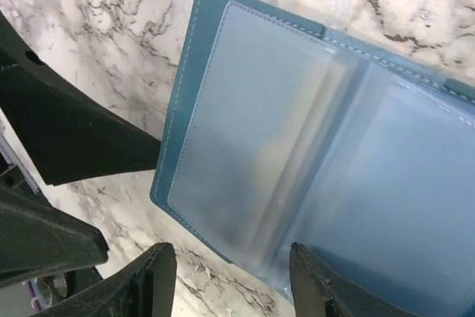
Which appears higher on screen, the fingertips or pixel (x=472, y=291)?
The fingertips are higher in the photo.
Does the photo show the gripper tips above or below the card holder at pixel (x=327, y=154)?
The gripper tips appear below the card holder at pixel (x=327, y=154) in the photo.
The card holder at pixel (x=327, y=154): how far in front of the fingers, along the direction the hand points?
About 1.4 cm, forward only.
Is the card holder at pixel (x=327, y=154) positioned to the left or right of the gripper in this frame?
Looks like right.
